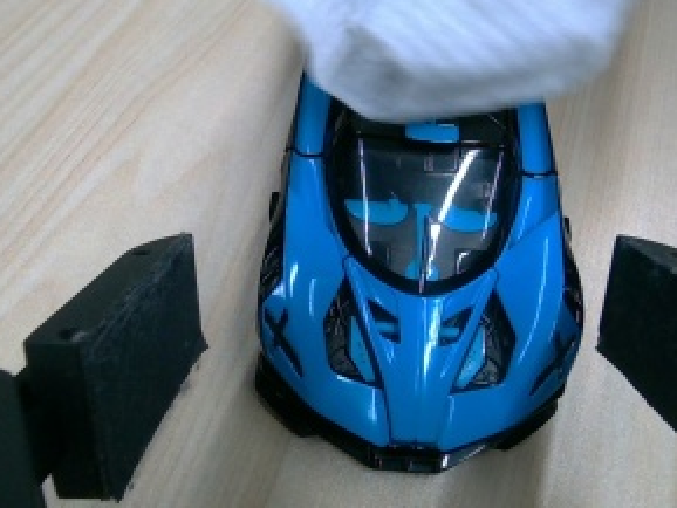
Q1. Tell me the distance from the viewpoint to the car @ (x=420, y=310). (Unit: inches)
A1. About 4.1in from the camera.

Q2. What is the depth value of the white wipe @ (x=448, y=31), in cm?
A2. Approximately 10.0cm.

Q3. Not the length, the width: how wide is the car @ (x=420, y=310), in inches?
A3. Around 2.7in, I'd say.

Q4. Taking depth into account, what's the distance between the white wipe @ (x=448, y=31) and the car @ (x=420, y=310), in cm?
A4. Best guess: 5.6cm.

